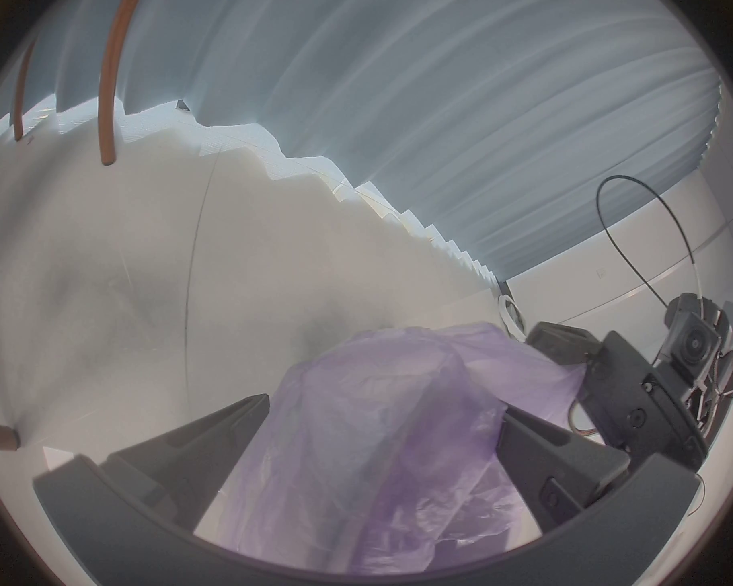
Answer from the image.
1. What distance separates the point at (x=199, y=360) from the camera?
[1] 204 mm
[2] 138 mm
[1] 204 mm
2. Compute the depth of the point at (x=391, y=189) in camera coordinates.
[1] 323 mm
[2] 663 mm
[2] 663 mm
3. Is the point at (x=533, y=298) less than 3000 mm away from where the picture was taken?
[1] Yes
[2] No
[1] Yes
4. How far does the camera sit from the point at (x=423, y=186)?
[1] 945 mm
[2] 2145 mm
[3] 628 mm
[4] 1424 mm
[3] 628 mm
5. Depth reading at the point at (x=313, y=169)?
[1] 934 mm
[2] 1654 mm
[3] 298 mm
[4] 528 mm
[4] 528 mm
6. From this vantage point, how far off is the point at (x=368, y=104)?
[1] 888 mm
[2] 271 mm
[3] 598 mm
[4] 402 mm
[4] 402 mm
